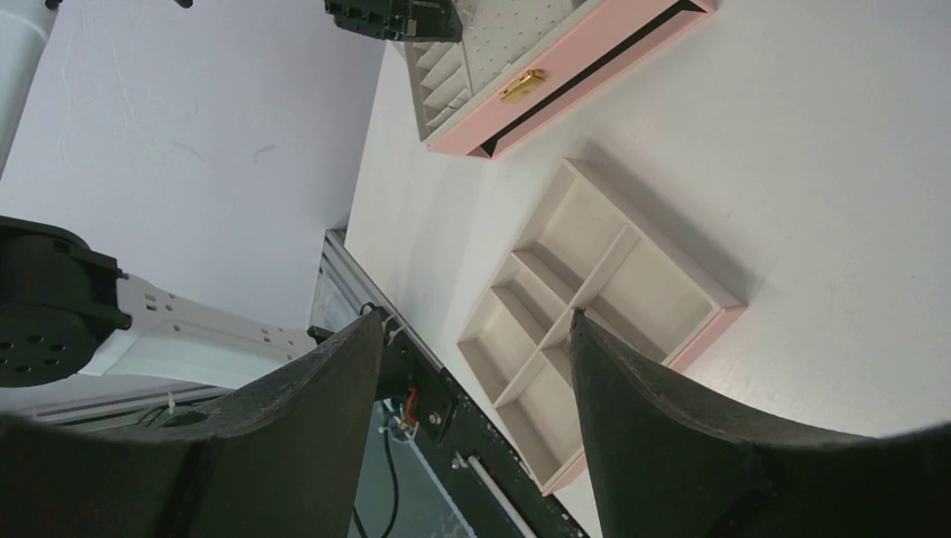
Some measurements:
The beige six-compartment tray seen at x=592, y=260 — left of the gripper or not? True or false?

false

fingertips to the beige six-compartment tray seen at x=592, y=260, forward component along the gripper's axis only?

16.3 centimeters

